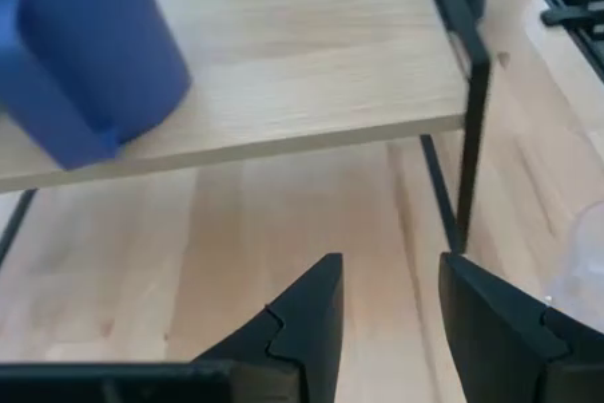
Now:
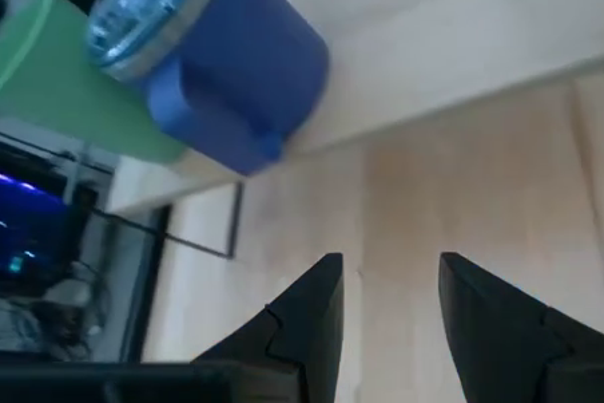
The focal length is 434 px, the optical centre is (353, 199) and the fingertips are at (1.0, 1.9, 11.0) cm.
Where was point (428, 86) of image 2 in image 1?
[285, 120]
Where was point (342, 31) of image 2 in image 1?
[212, 60]
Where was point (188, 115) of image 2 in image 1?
[17, 57]
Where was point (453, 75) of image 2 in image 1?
[314, 114]
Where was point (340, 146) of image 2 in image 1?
[185, 159]
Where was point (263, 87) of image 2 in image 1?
[116, 73]
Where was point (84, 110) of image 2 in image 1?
out of view
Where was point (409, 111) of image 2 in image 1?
[264, 138]
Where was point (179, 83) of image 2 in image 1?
[13, 18]
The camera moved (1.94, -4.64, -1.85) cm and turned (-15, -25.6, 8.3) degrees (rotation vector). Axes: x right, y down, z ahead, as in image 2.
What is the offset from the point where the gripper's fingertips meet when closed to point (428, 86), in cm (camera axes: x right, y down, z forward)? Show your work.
In image 1: (285, 120)
Lens distortion: small
With the camera's turn undone = (285, 120) rotated by (15, 25.6, -8.3) degrees = (465, -15)
Disparity in y = -15 - 86 = -101 px
Pixels from centre = -15 - 199 = -214 px
Depth = (focal length * move down - pixels from centre * move ahead) / disparity = (434 * (-4.64) - (-214) * (-1.85)) / (-101) = (-2013.76 - 395.9) / (-101) = -2409.66 / (-101) = 23.9 cm
Right of the camera = (x - centre x) * depth / focal length = (428 - 353) * 23.9 / 434 = 4.1 cm
Down from the camera = (y - centre y) * depth / focal length = (86 - 199) * 23.9 / 434 = -6.2 cm
Offset = (right, down, depth) - fingertips = (4.1, -6.2, 23.9) - (1.0, 1.9, 11.0) = (3.1, -8.1, 12.9) cm
Between the fingers? no
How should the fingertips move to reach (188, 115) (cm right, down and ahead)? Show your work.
In image 1: (17, 57)
Lens distortion: small
With the camera's turn undone = (17, 57) rotated by (15, 25.6, -8.3) degrees = (221, -3)
Disparity in y = -3 - 115 = -118 px
Pixels from centre = -3 - 199 = -202 px
Depth = (focal length * move down - pixels from centre * move ahead) / disparity = (434 * (-4.64) - (-202) * (-1.85)) / (-118) = (-2013.76 - 373.7) / (-118) = -2387.46 / (-118) = 20.2 cm
Right of the camera = (x - centre x) * depth / focal length = (188 - 353) * 20.2 / 434 = -7.7 cm
Down from the camera = (y - centre y) * depth / focal length = (115 - 199) * 20.2 / 434 = -3.9 cm
Offset = (right, down, depth) - fingertips = (-7.7, -3.9, 20.2) - (1.0, 1.9, 11.0) = (-8.7, -5.8, 9.2) cm
Between the fingers? no
